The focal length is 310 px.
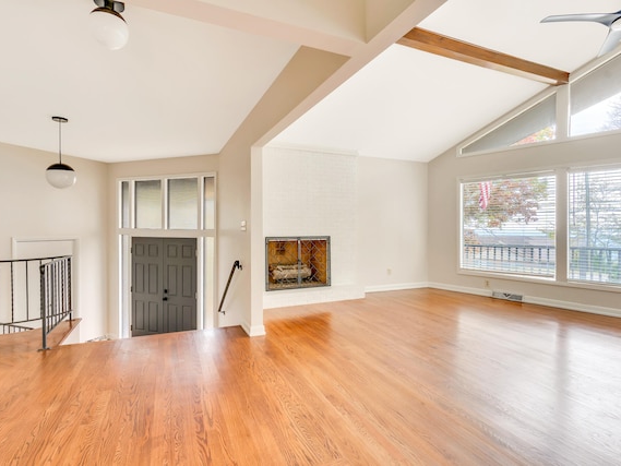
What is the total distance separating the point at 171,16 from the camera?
2.08m

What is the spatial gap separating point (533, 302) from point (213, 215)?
598 centimetres

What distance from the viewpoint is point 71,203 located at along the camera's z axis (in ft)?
18.9

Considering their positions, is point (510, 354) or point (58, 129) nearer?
point (510, 354)

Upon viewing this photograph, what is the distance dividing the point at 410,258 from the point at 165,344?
5.14 metres

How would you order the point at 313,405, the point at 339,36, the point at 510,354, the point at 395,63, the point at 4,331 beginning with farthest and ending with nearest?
the point at 4,331
the point at 395,63
the point at 510,354
the point at 313,405
the point at 339,36

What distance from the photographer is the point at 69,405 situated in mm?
2254

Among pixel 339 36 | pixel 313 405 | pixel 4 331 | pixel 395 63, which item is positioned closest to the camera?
pixel 339 36

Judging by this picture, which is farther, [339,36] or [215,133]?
[215,133]

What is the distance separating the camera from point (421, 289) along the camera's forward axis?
6.67 m

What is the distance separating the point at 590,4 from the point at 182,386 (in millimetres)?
5911

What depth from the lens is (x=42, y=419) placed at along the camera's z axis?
2.08 metres

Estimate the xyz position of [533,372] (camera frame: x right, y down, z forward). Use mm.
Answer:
(2042, 1283, 2848)

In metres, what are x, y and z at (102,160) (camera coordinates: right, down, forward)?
(-4.21, -1.45, 6.14)

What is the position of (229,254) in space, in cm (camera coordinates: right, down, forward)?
(-130, 35, 490)

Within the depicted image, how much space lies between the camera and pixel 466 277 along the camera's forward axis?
6.34m

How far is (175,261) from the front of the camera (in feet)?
20.1

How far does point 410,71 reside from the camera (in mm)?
4183

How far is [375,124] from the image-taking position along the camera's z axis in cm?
529

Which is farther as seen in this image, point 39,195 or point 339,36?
point 39,195

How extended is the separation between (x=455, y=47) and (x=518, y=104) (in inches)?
102

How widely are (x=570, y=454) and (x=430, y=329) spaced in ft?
7.43

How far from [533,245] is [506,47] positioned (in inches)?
130
